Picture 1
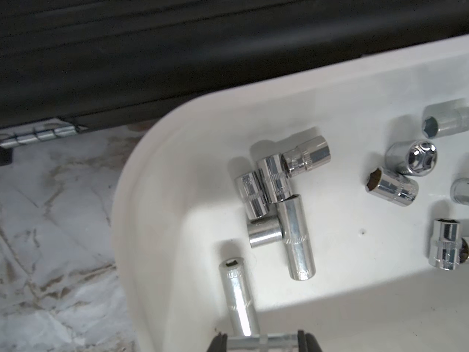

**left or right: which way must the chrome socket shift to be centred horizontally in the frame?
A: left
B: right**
A

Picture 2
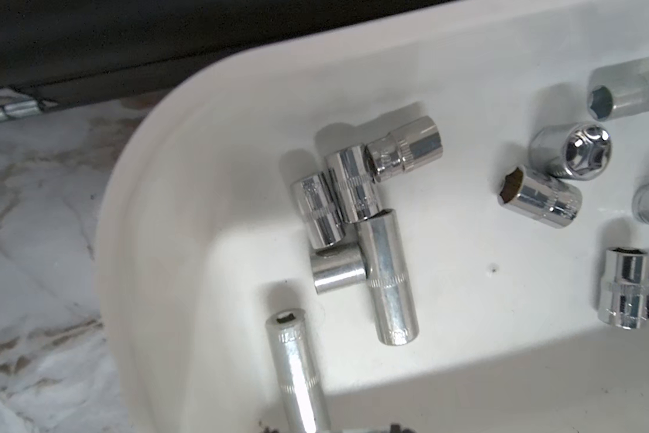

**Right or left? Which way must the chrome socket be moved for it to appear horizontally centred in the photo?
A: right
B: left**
B

